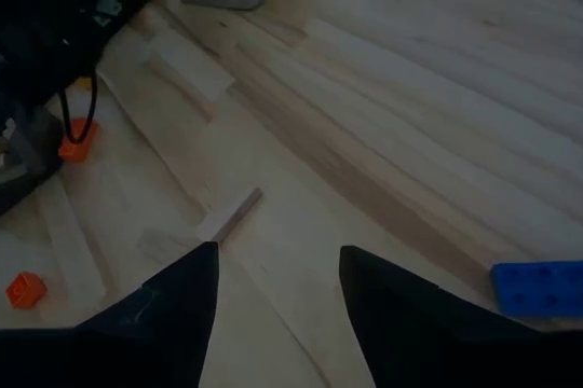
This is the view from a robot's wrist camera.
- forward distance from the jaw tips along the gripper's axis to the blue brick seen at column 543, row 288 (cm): 8.6
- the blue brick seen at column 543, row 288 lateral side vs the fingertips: right
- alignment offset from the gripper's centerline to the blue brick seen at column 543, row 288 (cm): right: 17.1, down: 7.4
